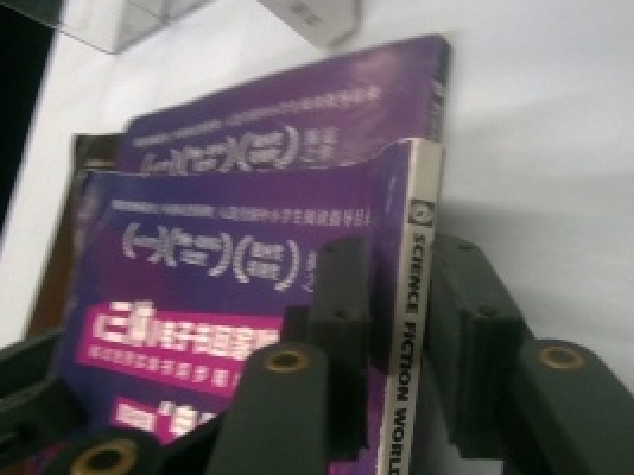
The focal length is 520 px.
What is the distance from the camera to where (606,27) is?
109 millimetres

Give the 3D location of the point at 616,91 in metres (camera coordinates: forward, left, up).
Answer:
(0.105, -0.063, 0.031)

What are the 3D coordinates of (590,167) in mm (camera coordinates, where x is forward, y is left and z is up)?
(105, -58, 15)

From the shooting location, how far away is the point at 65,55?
1.411 ft

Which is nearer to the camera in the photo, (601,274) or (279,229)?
(601,274)

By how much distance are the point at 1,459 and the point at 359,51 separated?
191 mm

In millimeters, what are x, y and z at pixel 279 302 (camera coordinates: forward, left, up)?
(131, 9, -17)

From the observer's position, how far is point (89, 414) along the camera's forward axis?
0.667 ft

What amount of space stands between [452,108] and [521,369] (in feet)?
0.284

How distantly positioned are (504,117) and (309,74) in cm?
6.8

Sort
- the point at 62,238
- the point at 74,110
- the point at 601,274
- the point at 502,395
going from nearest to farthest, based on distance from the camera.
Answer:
the point at 502,395, the point at 601,274, the point at 62,238, the point at 74,110

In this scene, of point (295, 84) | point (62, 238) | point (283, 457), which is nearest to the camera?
point (283, 457)

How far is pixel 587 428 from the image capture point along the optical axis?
2.14 inches

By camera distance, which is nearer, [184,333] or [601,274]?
[601,274]

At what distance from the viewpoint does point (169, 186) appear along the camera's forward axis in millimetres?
196

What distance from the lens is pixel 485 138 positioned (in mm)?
126

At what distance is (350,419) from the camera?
0.074 metres

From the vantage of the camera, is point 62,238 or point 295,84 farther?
point 62,238

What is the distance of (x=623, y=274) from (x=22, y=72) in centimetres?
131.2

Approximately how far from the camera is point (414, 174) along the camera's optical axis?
84 millimetres

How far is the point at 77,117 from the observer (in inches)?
14.59

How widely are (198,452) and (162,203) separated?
0.481 ft

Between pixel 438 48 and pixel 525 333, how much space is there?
0.088m
